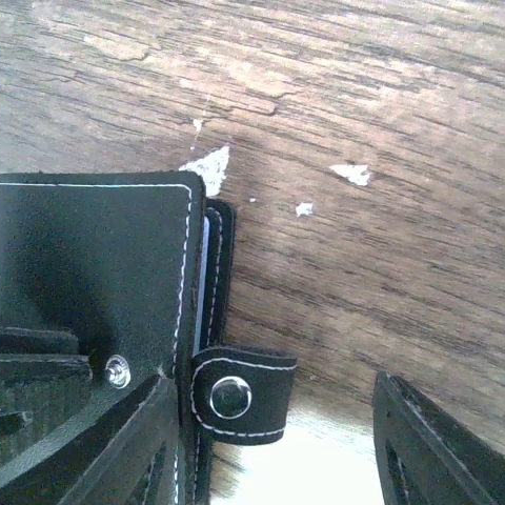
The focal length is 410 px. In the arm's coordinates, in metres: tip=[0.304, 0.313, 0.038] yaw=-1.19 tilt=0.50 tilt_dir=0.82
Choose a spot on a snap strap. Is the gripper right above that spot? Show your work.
Snap strap: at (240, 398)
Spot straight below the gripper: (276, 399)
Gap right in the image ≈ -0.008 m
Gap up in the image ≈ 0.001 m
Image right, in the arm's axes = (cos(yaw), sin(yaw)) = (cos(-1.19), sin(-1.19)) = (0.372, -0.928)
Image up, in the arm's axes = (-sin(yaw), cos(yaw)) = (0.928, 0.372)
Move = gap right × image right + gap up × image up = -0.008 × (0.372, -0.928) + 0.001 × (0.928, 0.372) = (-0.002, 0.008) m
New position = tip + move = (0.304, 0.313) + (-0.002, 0.008) = (0.302, 0.321) m
Distance to move = √((-0.002)² + 0.008²) = 0.008 m
Lined up (within 0.02 m)? 0.008 < 0.02, so yes
